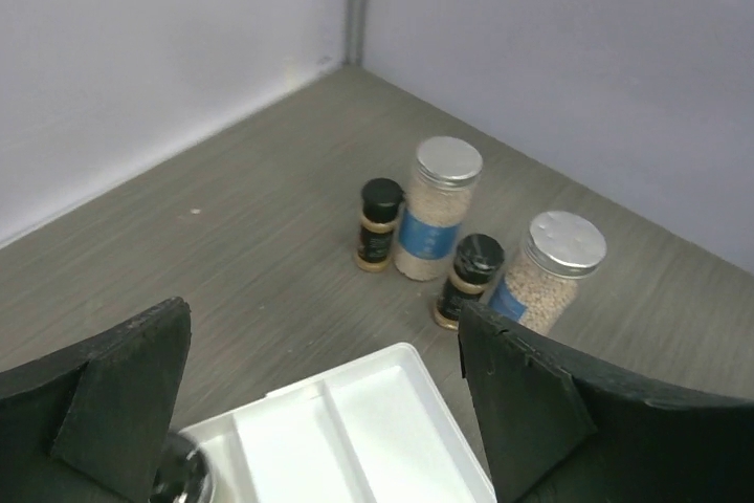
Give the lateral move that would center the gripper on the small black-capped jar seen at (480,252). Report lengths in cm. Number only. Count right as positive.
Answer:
13.0
